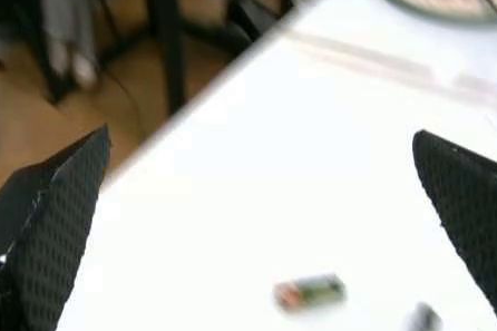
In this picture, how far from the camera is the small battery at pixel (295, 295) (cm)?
26

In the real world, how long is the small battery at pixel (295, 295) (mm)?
49

